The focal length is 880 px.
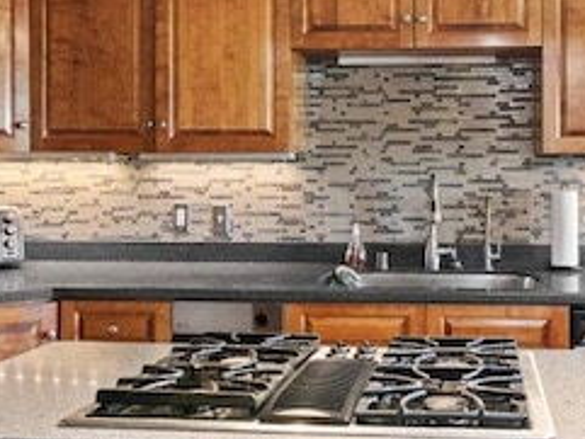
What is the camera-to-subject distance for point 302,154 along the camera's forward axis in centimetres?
357

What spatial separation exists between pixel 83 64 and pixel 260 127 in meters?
0.71

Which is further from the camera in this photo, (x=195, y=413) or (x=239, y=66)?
(x=239, y=66)

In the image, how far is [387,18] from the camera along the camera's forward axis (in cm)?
315

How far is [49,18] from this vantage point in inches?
134

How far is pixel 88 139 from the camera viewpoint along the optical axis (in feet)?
11.2

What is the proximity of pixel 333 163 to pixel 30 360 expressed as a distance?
1.81m

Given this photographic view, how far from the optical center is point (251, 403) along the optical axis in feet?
4.76

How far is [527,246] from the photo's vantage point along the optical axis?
3367mm

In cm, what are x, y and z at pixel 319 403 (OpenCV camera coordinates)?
(5, 29, 145)

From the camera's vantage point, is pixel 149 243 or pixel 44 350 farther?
pixel 149 243

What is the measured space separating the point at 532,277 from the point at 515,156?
52 centimetres

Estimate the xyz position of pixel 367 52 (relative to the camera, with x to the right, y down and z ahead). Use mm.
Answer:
(282, -621, 3233)

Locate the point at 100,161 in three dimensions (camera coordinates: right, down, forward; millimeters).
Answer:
(-765, -243, 3723)

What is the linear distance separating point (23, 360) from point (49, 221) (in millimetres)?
1877

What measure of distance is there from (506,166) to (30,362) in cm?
208

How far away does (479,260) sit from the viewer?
11.1 feet

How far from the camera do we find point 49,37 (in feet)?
11.2

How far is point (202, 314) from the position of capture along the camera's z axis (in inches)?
119

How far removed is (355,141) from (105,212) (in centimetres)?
106

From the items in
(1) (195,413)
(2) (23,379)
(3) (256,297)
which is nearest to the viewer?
(1) (195,413)

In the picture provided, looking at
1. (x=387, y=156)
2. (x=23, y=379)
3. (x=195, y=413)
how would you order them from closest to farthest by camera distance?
(x=195, y=413)
(x=23, y=379)
(x=387, y=156)

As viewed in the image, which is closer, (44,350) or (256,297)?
(44,350)
